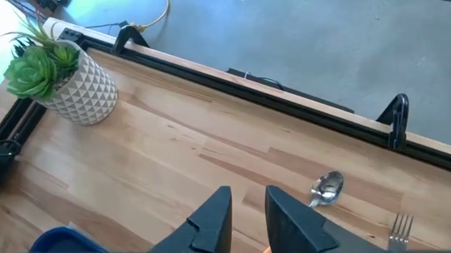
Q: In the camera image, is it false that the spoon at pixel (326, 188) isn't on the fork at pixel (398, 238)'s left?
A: yes
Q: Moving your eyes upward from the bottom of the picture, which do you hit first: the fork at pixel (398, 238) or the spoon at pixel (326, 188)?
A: the fork
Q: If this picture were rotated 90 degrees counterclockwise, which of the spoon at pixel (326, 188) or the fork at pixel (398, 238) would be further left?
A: the spoon
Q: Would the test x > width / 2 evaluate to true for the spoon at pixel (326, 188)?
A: yes
